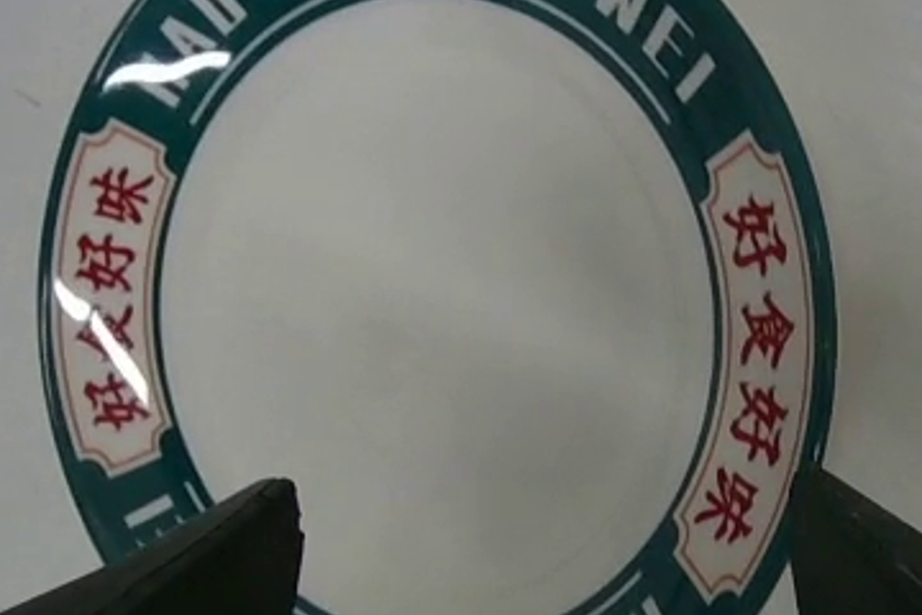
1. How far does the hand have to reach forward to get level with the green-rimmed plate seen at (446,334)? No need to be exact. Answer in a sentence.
Along the tool axis, the green-rimmed plate seen at (446,334) sits beyond the tool tip by 75 millimeters.
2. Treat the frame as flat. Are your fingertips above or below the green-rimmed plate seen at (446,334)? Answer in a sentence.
The fingertips appear below the green-rimmed plate seen at (446,334) in the frame.
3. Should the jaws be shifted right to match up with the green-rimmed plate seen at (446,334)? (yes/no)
no
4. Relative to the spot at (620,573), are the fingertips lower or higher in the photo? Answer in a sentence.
The fingertips are higher in the photo.
